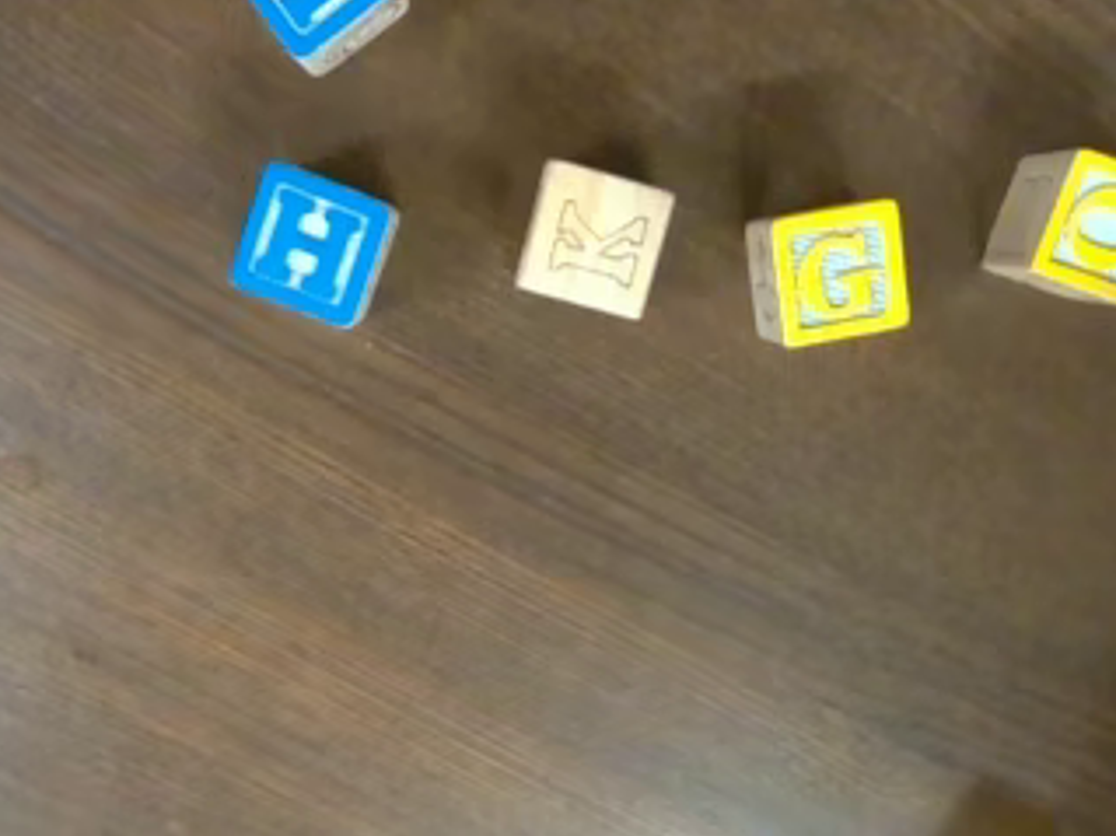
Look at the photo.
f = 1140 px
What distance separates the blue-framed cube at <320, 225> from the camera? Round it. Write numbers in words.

Twenty-six centimetres.

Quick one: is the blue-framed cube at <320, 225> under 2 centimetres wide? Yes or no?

No.

